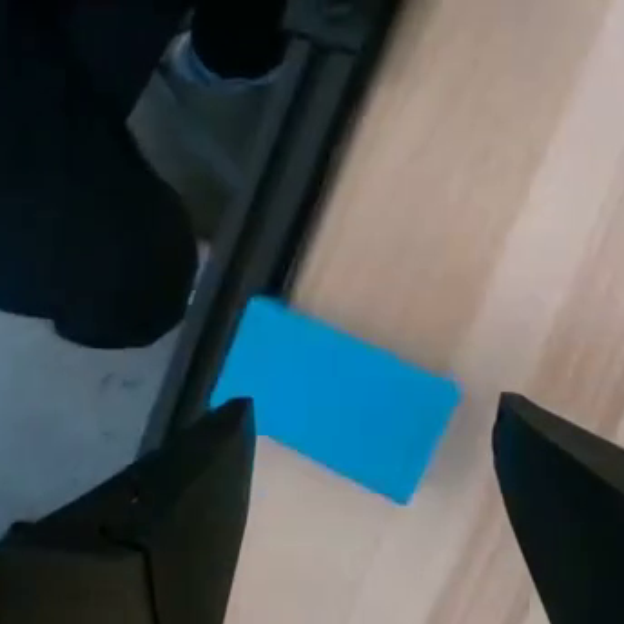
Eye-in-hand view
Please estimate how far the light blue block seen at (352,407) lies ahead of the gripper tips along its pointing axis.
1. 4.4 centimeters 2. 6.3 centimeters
1
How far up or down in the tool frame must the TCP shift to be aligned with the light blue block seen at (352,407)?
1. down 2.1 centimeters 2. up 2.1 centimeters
1
